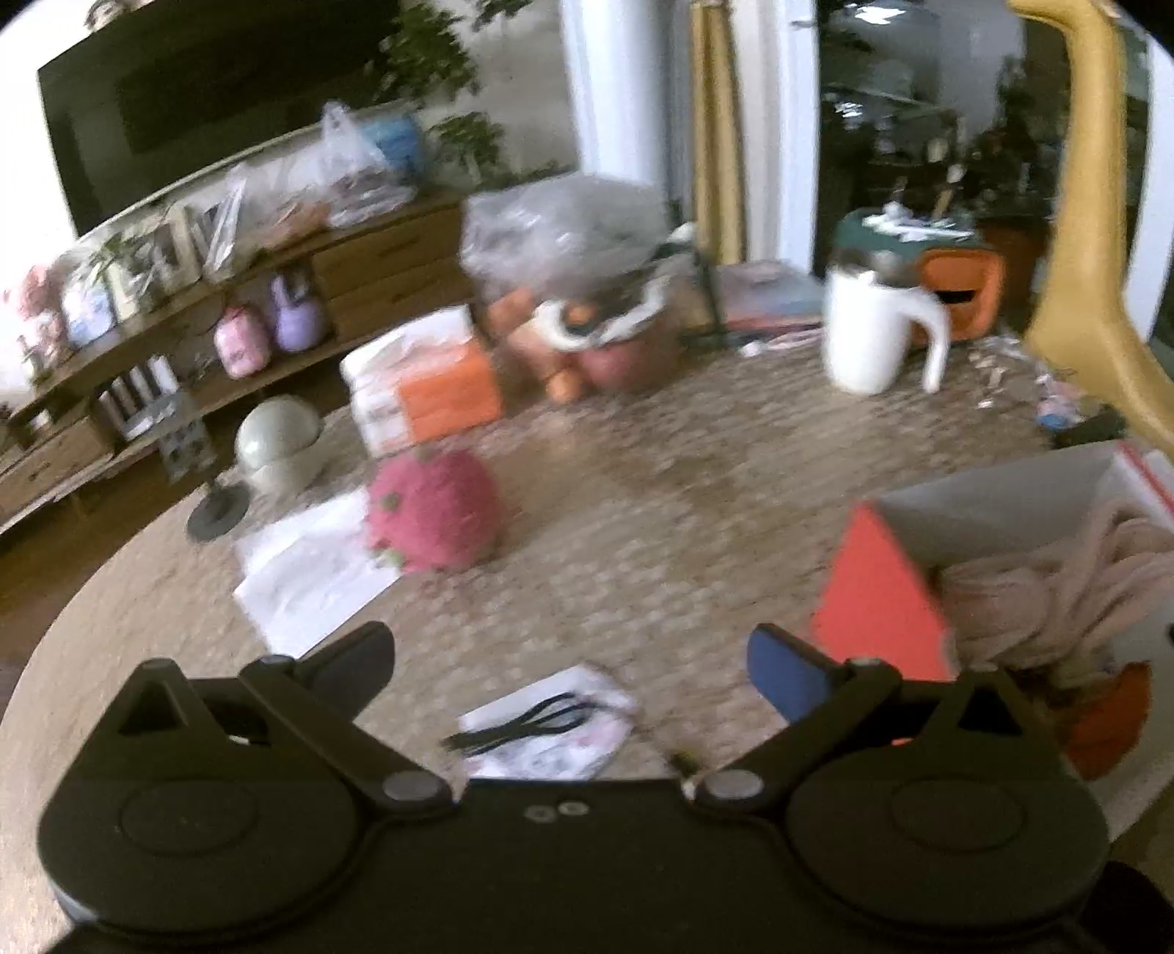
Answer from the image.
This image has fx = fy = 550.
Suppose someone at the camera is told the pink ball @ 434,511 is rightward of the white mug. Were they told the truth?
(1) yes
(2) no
2
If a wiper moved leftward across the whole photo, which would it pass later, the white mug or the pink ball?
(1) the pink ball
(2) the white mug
1
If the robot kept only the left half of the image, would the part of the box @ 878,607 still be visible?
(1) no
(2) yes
1
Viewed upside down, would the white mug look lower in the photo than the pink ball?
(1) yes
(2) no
1
